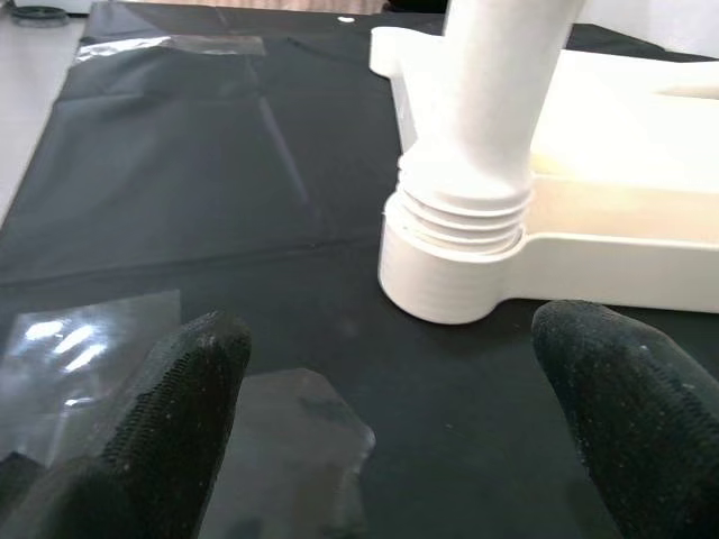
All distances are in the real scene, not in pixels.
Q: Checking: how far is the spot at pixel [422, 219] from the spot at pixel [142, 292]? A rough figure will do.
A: 5 inches
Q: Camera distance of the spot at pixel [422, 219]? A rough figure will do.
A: 7 inches
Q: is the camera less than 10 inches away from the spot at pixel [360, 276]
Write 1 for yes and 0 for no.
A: 1
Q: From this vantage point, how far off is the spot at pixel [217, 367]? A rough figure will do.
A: 3 inches
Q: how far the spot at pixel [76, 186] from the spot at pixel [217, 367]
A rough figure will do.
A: 9 inches
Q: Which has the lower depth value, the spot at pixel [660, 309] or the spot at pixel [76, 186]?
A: the spot at pixel [660, 309]
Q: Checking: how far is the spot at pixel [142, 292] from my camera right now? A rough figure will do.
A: 8 inches
